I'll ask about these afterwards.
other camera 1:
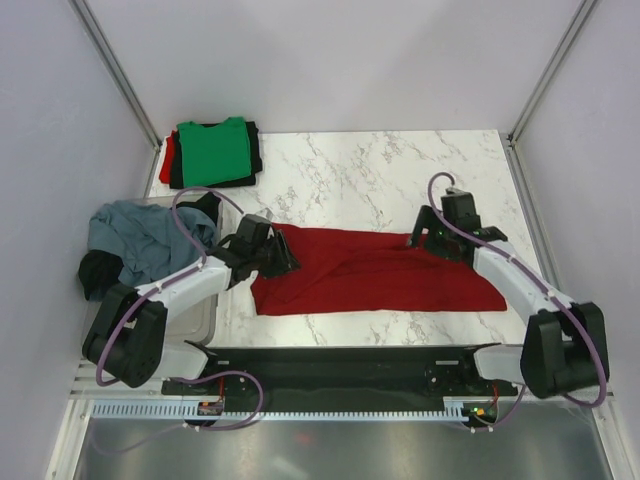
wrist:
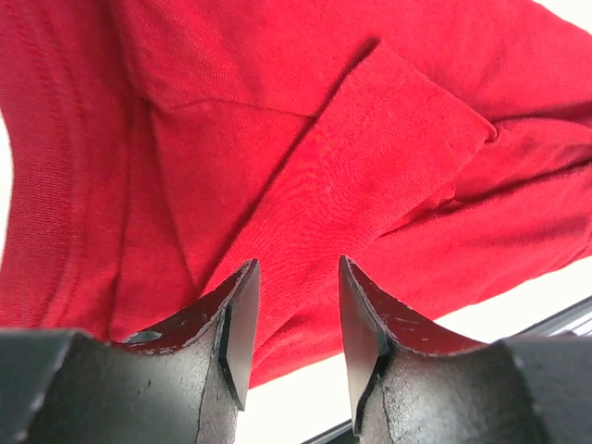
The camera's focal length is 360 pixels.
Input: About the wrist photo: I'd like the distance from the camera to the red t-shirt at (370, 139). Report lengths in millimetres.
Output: ~193 millimetres
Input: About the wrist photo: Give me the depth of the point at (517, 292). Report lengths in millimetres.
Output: ~384 millimetres
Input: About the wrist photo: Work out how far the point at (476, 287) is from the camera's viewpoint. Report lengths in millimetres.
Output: ~295 millimetres
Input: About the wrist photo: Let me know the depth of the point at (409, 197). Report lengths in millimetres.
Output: ~210 millimetres
